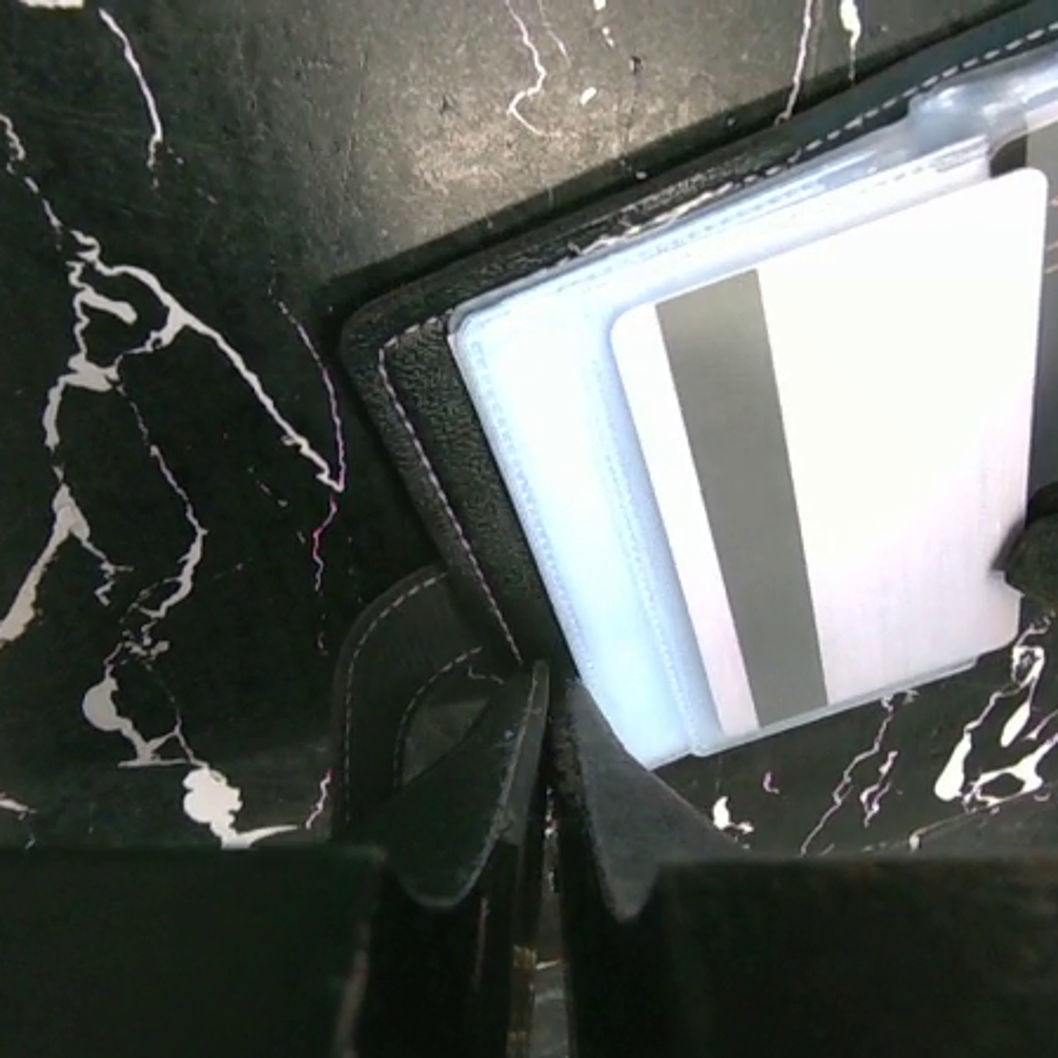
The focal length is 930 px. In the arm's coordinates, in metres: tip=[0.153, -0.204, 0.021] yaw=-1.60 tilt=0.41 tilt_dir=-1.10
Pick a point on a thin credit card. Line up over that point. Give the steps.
Thin credit card: at (828, 401)
Where the gripper would land: (534, 664)
Gap right in the image ~ 0.039 m
Gap up in the image ~ 0.048 m
Image right, in the arm's axes = (cos(yaw), sin(yaw)) = (cos(-1.60), sin(-1.60)) = (-0.029, -1.000)
Image up, in the arm's axes = (-sin(yaw), cos(yaw)) = (1.000, -0.029)
Move = gap right * image right + gap up * image up = 0.039 * (-0.029, -1.000) + 0.048 * (1.000, -0.029) = (0.047, -0.040) m
New position = tip + move = (0.153, -0.204) + (0.047, -0.040) = (0.200, -0.244) m
Length of the move = sqrt(0.047**2 + (-0.040)**2) = 0.062 m
Lined up before the move (within 0.02 m)? 0.062 >= 0.02, so no
